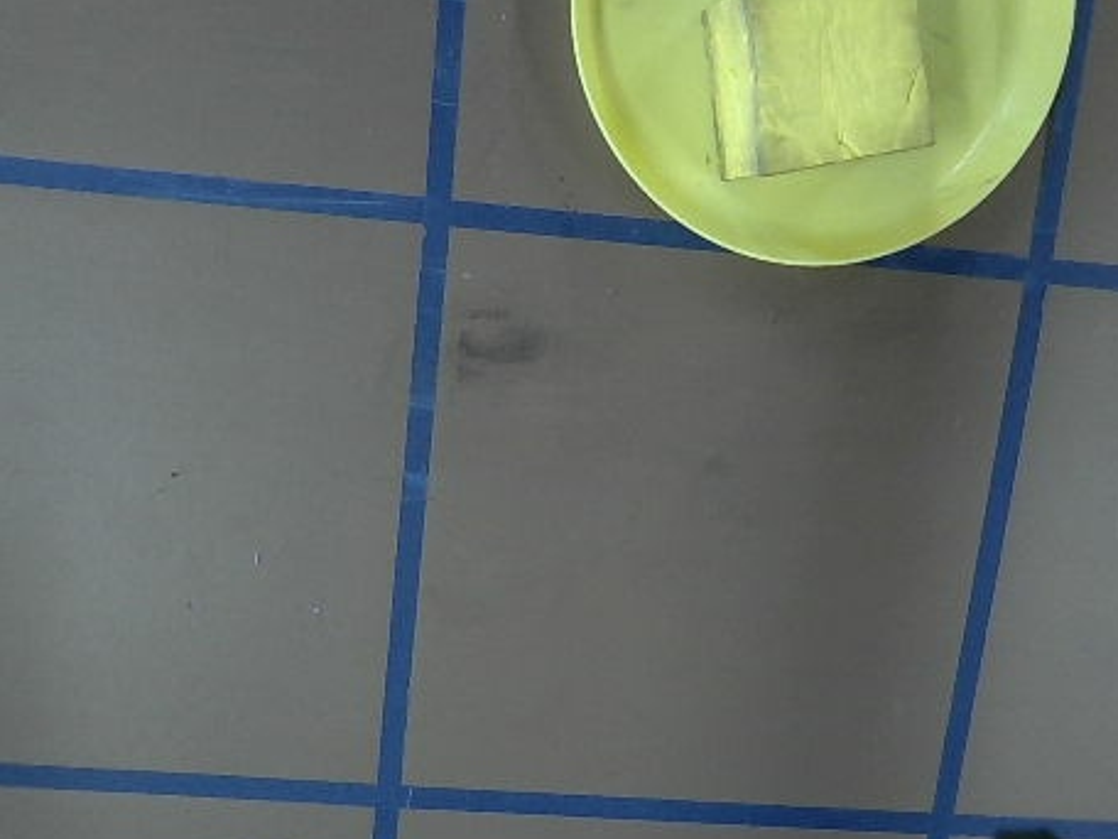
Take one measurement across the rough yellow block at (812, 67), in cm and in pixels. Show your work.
Real span ≈ 6.9 cm
Edge pixels: (715, 79), (920, 55)
Span in the image = sqrt((920 - 715)^2 + (79 - 55)^2) = 206 px
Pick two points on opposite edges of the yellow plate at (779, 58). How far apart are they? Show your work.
Real span ≈ 17.9 cm
Edge pixels: (577, 58), (1065, 58)
Span in the image = 1065 - 577 = 488 px
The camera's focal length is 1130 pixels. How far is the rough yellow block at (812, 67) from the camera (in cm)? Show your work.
Depth = focal length * real span / span in the image = 1130 * 6.9 / 206 = 37.8 cm
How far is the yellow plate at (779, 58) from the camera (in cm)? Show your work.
Depth = focal length * real span / span in the image = 1130 * 17.9 / 488 = 41.4 cm
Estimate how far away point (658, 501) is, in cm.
45.2
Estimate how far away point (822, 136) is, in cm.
36.9
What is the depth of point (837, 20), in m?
0.364
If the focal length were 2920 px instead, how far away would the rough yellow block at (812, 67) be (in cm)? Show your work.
Depth = focal length * real span / span in the image = 2920 * 6.9 / 206 = 97.8 cm
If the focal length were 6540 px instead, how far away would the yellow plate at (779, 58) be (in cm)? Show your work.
Depth = focal length * real span / span in the image = 6540 * 17.9 / 488 = 239.9 cm
